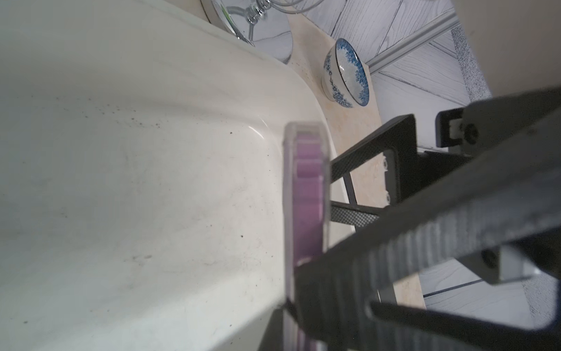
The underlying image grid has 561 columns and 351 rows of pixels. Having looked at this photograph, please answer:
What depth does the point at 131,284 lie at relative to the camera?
167mm

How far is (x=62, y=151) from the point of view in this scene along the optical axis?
6.26 inches

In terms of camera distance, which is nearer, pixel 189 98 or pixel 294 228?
pixel 294 228

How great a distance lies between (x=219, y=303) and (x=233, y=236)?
5.6 centimetres

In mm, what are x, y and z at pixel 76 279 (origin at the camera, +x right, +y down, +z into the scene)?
(-124, 59, 149)

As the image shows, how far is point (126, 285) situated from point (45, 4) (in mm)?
158

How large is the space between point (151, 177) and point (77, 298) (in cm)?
8.4

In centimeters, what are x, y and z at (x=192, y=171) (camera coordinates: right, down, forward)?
(-7.9, -0.3, 21.9)

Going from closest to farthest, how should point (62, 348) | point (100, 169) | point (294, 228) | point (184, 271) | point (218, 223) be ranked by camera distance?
1. point (294, 228)
2. point (62, 348)
3. point (100, 169)
4. point (184, 271)
5. point (218, 223)

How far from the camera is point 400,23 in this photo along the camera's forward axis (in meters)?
0.597

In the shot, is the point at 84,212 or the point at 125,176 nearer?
the point at 84,212

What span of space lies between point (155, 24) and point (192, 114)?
0.084 m

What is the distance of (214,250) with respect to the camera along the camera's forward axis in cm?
21.6

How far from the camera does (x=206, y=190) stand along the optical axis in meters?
0.225

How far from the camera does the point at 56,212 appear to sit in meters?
0.150

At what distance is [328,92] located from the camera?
1.419 ft

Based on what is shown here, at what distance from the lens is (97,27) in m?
0.148
